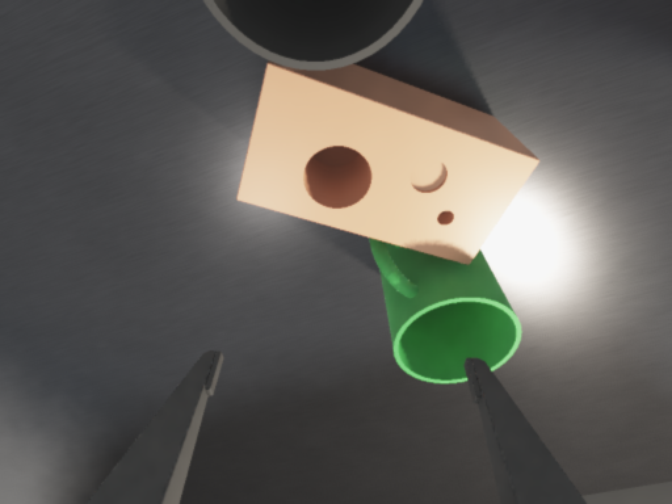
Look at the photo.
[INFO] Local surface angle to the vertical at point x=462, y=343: 0°
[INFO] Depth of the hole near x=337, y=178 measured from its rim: 6 cm
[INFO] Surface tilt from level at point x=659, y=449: 0°
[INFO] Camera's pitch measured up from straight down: 36°
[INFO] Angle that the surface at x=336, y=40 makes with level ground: 83°
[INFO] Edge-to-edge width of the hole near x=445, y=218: 1 cm
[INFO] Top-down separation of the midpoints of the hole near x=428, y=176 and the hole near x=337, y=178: 5 cm
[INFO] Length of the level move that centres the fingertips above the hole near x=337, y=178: 1 cm
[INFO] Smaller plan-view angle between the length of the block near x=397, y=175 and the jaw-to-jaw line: 19°
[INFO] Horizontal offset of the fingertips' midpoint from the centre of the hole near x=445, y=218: 7 cm
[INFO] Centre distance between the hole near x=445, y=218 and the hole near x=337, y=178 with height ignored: 7 cm
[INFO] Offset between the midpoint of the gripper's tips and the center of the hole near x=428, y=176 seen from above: 5 cm
